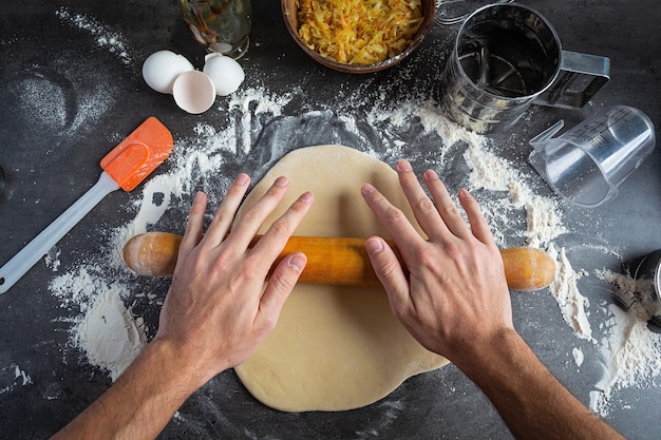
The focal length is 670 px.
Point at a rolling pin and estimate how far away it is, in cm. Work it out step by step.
Location: (333, 261)
Edges: (124, 251), (554, 270)
Size in the image = sqrt((554 - 124)^2 + (270 - 251)^2) = 430 px
Actual size: about 42.5 cm
Distance = focal length * actual size / size in the image = 670 * 42.5 / 430 = 66.2 cm
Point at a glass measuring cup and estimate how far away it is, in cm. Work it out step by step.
Location: (593, 154)
Edges: (543, 177), (653, 127)
Size in the image = sqrt((653 - 543)^2 + (177 - 127)^2) = 121 px
Actual size: about 13.6 cm
Distance = focal length * actual size / size in the image = 670 * 13.6 / 121 = 75.3 cm
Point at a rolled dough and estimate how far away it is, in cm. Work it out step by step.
Location: (331, 317)
Edges: (333, 409), (335, 146)
Size in the image = sqrt((335 - 333)^2 + (409 - 146)^2) = 263 px
Actual size: about 27.2 cm
Distance = focal length * actual size / size in the image = 670 * 27.2 / 263 = 69.3 cm
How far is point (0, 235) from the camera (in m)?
0.740
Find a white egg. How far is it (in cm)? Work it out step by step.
Location: (164, 70)
Edges: (145, 79), (186, 59)
Size in the image = sqrt((186 - 145)^2 + (79 - 59)^2) = 46 px
Actual size: about 5.0 cm
Distance = focal length * actual size / size in the image = 670 * 5.0 / 46 = 72.8 cm
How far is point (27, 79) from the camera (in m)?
0.775
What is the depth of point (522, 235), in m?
0.741
